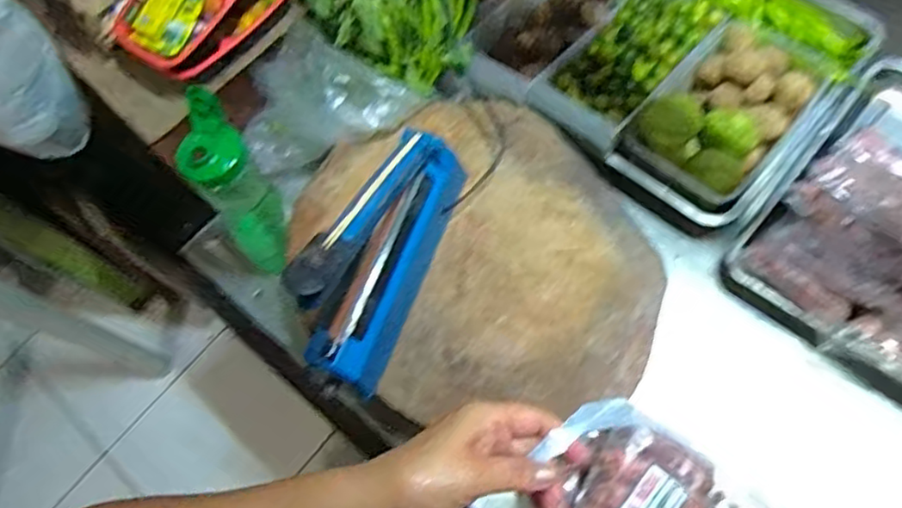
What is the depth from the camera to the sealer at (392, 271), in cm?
66.8
